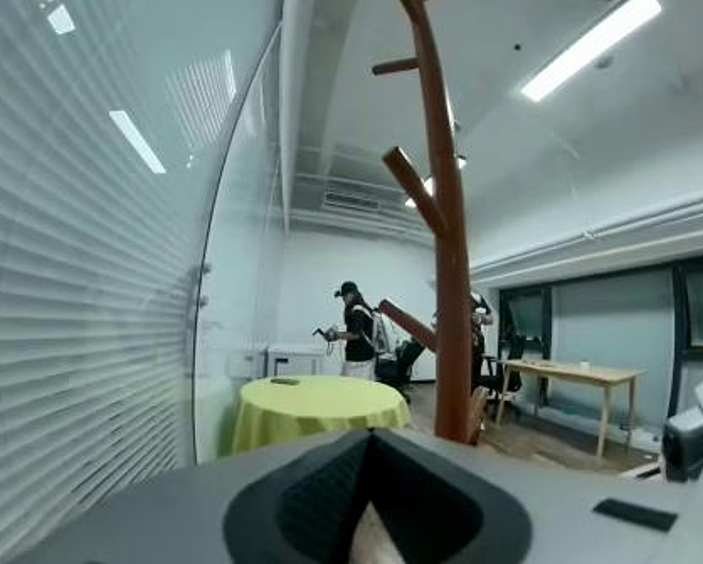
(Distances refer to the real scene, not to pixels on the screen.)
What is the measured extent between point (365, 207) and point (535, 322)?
310.9 cm

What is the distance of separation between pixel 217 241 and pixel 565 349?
4.026 metres

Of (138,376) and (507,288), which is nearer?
(138,376)

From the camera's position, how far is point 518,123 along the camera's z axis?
2.205m

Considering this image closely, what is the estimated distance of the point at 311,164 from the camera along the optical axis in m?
3.335

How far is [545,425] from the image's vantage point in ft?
7.363

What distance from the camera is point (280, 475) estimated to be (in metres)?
0.059

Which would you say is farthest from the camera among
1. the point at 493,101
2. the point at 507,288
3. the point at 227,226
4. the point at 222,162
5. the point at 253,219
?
the point at 507,288

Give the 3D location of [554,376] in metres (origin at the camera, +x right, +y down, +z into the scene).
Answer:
(1.865, 0.835, 1.842)

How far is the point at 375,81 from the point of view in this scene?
210.5cm

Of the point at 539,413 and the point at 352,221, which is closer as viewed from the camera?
the point at 539,413

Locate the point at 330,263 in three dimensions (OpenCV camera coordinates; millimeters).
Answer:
(-334, -297, 4044)

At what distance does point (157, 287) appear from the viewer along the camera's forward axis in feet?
1.460

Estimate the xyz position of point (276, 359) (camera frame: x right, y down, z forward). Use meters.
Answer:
(-0.749, 0.759, 2.402)

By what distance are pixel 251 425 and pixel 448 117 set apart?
3.507 feet

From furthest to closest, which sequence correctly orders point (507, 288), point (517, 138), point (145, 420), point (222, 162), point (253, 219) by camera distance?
1. point (507, 288)
2. point (517, 138)
3. point (253, 219)
4. point (222, 162)
5. point (145, 420)

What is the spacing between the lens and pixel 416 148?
116.32 inches

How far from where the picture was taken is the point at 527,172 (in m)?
2.886

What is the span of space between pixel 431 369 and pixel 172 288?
433.3 centimetres

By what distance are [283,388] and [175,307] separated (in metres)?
0.825

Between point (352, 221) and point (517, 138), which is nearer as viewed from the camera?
point (517, 138)

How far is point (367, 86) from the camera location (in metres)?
2.173

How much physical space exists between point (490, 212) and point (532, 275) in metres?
1.177
